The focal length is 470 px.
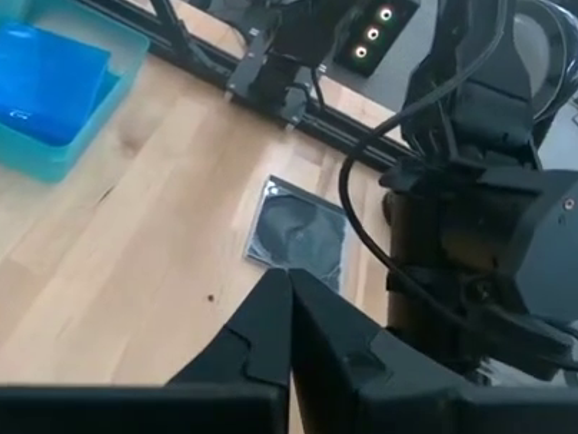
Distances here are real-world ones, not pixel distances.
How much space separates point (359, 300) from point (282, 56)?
0.358 m

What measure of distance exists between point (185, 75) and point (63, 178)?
286mm

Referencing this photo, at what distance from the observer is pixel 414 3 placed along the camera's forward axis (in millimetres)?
2539

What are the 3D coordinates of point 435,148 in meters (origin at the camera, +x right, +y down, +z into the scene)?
(0.092, -0.044, 0.306)

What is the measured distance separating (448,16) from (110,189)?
0.380 meters

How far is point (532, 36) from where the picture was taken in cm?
47.5

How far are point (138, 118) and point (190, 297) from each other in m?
0.268

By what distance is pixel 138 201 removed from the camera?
523mm

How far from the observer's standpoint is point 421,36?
3474 mm

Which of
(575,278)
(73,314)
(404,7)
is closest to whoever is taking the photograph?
(575,278)

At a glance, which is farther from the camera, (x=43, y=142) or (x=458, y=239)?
(x=43, y=142)

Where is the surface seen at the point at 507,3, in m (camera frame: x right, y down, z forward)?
(0.152, -0.150, 0.343)

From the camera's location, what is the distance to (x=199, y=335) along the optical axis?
46.1 cm

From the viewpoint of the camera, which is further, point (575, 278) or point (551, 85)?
point (551, 85)

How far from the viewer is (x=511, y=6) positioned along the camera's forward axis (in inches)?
13.74

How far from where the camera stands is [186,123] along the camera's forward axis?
636mm

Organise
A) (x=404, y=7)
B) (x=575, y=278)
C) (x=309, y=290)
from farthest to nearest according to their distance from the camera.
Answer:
1. (x=404, y=7)
2. (x=575, y=278)
3. (x=309, y=290)

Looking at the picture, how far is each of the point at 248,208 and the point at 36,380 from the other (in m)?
0.317

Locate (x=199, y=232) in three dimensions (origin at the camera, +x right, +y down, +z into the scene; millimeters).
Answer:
(-107, 18, 537)

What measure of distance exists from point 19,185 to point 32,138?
0.173 feet

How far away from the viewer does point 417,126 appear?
12.63 inches

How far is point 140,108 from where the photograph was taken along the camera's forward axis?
0.615 m

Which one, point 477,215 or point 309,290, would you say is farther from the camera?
point 477,215
